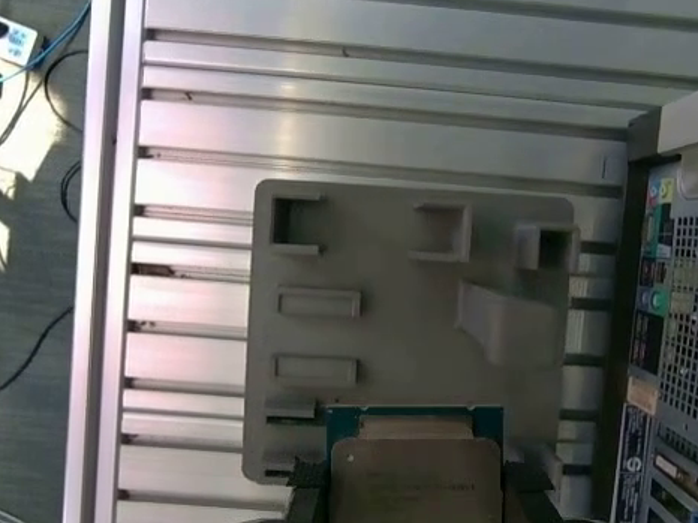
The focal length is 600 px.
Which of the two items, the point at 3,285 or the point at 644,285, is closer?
the point at 644,285

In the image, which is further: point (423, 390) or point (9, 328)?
point (9, 328)

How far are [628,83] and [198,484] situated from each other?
0.409 m

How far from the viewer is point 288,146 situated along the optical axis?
1.330 ft

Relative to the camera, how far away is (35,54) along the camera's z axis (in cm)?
122.0

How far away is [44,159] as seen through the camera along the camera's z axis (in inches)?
48.79

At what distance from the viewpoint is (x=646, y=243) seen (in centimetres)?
37.7

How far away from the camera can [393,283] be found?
40.1 cm

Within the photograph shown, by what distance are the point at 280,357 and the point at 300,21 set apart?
22.6 cm

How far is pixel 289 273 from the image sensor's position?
0.402 m

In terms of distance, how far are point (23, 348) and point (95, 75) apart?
3.420 feet

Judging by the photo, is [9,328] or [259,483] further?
[9,328]

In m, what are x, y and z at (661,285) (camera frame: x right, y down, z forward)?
(0.194, 0.015, 0.358)

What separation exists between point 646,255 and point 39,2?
1286mm

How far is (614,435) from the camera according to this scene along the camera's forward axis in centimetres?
39.4

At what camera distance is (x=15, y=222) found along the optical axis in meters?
1.248

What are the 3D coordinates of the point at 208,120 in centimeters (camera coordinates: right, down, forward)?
(-9.4, -9.5, 40.6)
